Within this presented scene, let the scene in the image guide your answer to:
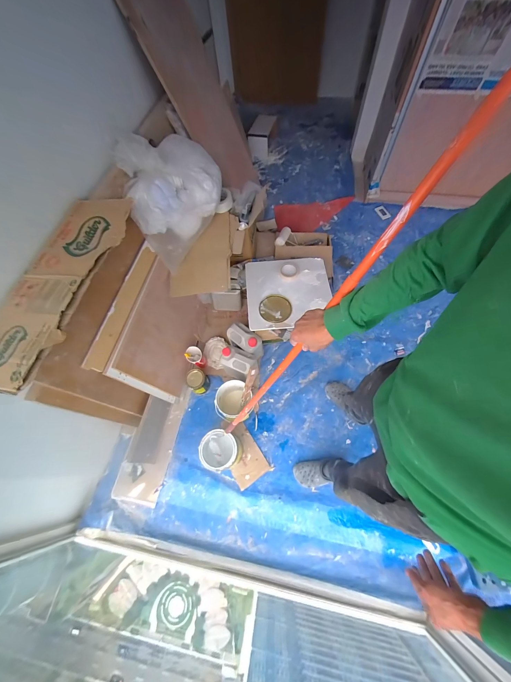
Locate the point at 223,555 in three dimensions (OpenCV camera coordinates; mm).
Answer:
(-136, 927, 1115)

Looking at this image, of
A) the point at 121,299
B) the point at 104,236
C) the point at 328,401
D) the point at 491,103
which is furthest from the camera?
the point at 328,401

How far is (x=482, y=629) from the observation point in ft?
1.19

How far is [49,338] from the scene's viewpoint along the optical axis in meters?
0.65

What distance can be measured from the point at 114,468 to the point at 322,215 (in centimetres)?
221.1

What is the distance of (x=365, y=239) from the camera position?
1.89 metres

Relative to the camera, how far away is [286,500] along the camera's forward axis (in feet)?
3.89

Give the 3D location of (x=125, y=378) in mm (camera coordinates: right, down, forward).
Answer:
(-548, 155, 1079)

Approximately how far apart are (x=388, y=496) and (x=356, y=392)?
0.34 metres

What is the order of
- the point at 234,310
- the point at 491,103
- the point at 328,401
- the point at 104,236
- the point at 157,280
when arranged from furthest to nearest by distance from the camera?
1. the point at 234,310
2. the point at 328,401
3. the point at 157,280
4. the point at 104,236
5. the point at 491,103

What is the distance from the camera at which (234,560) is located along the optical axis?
1103 mm

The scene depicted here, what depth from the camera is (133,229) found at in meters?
1.11

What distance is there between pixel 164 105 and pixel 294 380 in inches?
61.22

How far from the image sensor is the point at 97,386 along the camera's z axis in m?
1.01

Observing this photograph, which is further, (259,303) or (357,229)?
(357,229)

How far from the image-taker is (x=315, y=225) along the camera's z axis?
2025mm

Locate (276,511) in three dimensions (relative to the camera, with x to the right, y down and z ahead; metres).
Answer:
(0.098, 0.779, 1.174)

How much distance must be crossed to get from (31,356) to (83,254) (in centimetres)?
34.3

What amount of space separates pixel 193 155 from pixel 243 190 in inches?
12.07

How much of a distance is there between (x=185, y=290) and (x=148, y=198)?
1.277 ft

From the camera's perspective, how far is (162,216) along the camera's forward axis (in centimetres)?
105.0

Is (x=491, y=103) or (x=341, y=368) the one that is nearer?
(x=491, y=103)

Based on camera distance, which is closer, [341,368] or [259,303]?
[259,303]
